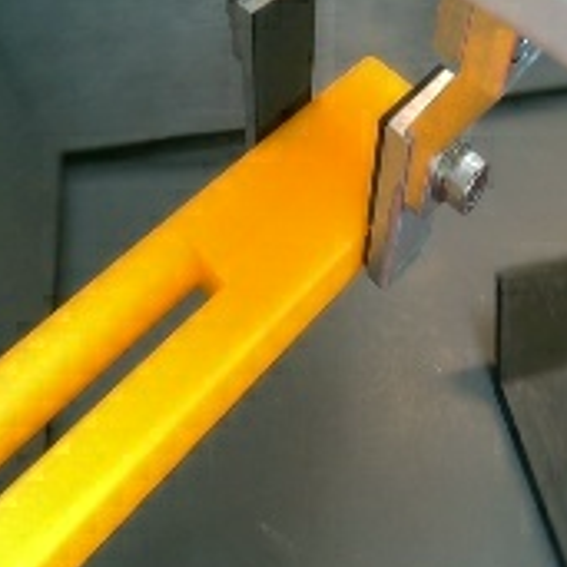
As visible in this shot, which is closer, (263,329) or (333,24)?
(263,329)

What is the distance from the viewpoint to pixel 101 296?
0.410 ft

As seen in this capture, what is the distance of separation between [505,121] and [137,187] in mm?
236

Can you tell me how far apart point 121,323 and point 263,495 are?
11.6 cm

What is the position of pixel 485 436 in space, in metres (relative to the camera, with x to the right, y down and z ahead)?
(0.094, 0.053, 0.236)

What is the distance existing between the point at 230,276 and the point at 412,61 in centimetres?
24.4

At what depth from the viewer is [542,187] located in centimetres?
31.2

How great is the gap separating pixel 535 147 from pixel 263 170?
0.257 meters

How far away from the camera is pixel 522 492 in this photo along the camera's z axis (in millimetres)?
225

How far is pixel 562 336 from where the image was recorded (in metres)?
0.243

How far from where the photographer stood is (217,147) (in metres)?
0.315

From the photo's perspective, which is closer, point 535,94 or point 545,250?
point 545,250

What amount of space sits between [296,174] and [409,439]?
0.135 metres

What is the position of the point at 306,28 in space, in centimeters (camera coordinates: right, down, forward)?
(0.6, -5.1, 14.0)

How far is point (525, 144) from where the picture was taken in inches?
12.96

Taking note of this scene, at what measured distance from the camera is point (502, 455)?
232 millimetres

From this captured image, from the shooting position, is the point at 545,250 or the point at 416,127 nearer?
the point at 416,127

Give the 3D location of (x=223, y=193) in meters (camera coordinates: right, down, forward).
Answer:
(-0.015, -0.017, 0.135)

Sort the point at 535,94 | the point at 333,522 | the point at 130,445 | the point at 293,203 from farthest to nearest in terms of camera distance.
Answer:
the point at 535,94 → the point at 333,522 → the point at 293,203 → the point at 130,445

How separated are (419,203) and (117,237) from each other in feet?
0.665

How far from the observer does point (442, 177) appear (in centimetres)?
11.1

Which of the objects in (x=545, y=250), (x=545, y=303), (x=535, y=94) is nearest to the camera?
(x=545, y=303)

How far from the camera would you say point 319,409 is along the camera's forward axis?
240mm
